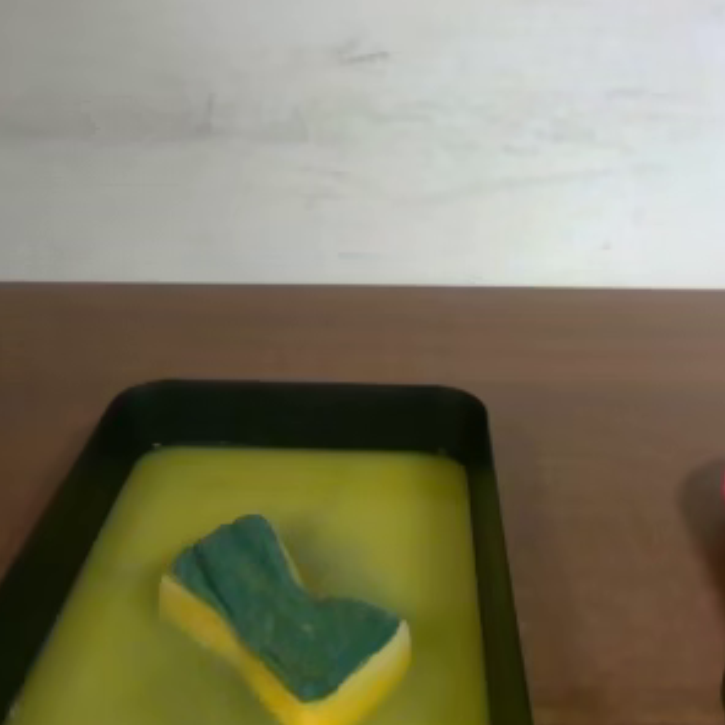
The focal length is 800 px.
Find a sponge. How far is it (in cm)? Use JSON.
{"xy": [314, 647], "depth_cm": 27.7}
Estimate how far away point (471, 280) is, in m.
0.624
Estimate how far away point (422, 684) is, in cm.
29.4
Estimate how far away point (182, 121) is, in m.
0.581
